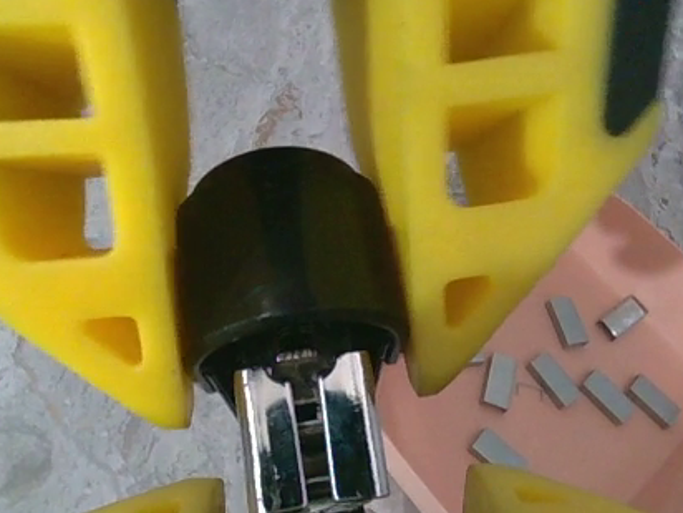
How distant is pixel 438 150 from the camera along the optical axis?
6.2 centimetres

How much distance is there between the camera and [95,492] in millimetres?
257

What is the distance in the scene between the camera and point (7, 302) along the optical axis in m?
0.061

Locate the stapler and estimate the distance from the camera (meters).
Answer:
(284,273), 0.066 meters

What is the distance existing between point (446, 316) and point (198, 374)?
0.092 feet

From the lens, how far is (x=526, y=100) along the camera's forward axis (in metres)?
0.062

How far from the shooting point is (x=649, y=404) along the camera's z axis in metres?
0.315

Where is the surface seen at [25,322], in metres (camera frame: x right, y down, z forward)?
(-0.031, 0.006, 0.062)

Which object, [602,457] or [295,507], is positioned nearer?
[295,507]

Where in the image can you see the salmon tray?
(673,294)

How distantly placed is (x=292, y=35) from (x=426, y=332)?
1.219 feet

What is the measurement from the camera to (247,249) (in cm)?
6.9

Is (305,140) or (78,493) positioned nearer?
(78,493)

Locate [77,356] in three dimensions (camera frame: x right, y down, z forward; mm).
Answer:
(-26, 10, 64)

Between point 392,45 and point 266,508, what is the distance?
5.0 cm

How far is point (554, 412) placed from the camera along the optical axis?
30.9cm

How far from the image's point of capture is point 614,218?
336 mm

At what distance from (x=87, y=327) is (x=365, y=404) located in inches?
1.20

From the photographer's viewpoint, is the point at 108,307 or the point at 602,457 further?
the point at 602,457
